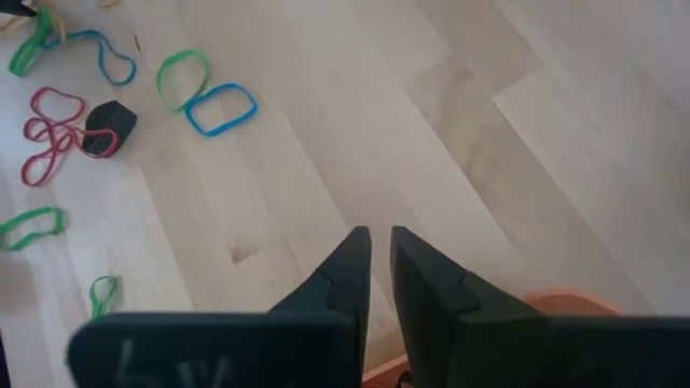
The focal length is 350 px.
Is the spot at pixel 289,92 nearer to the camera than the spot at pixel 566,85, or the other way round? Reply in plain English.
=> When the spot at pixel 566,85 and the spot at pixel 289,92 are compared by distance to the camera, the closer is the spot at pixel 566,85.
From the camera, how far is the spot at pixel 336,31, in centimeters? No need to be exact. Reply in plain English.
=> Judging by eye, the spot at pixel 336,31 is 30 cm from the camera.
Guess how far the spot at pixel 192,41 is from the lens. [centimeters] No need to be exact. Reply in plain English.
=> The spot at pixel 192,41 lies at roughly 34 cm from the camera.
